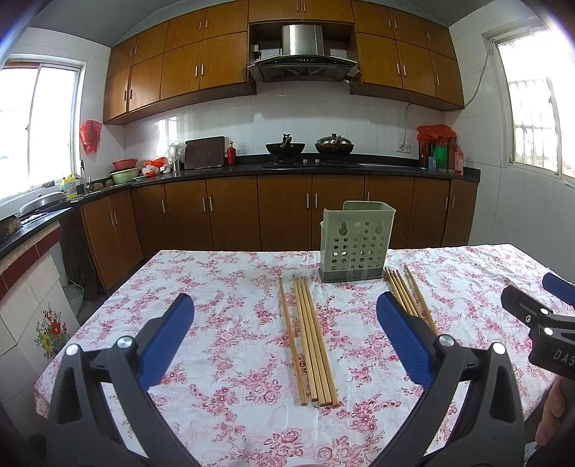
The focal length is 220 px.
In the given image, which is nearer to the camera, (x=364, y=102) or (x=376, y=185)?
(x=376, y=185)

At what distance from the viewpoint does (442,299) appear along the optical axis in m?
0.318

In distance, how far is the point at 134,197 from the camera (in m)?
1.529

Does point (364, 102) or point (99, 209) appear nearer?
point (99, 209)

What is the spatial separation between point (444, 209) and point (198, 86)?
223.3 cm

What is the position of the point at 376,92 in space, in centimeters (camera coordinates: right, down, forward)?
(79.8, -126.0, 154.6)

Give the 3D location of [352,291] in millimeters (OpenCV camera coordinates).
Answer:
(116, 101, 370)

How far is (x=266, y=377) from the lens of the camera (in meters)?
0.215

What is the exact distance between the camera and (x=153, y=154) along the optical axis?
193.6 cm

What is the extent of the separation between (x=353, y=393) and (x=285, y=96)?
6.922 feet

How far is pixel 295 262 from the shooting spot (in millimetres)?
485

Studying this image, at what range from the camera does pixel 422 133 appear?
167.2cm

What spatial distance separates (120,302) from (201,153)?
6.085 feet

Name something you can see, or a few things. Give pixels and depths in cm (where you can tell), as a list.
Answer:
- green perforated utensil holder [355,246]: 38.1 cm
- pink floral cloth [222,323]: 30.0 cm
- tiled counter [32,287]

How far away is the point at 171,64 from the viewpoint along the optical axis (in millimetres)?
1294

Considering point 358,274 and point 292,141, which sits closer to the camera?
point 358,274

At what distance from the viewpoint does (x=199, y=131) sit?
1864mm

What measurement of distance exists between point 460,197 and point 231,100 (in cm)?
221.7
